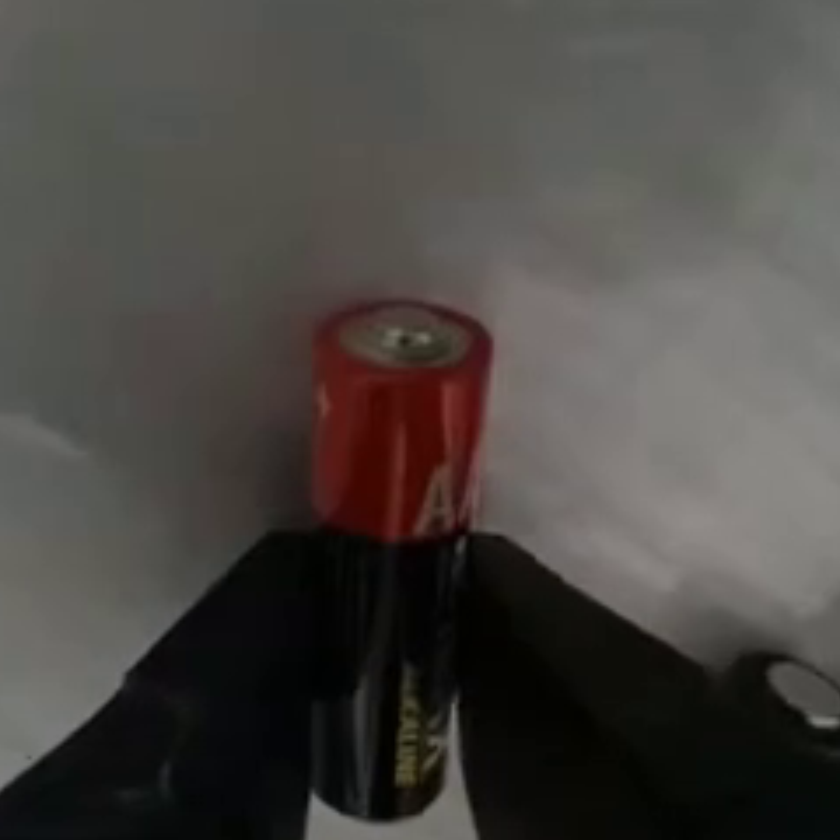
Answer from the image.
gripper opening for the red-and-black battery: 0.012 m
the red-and-black battery len: 0.046 m
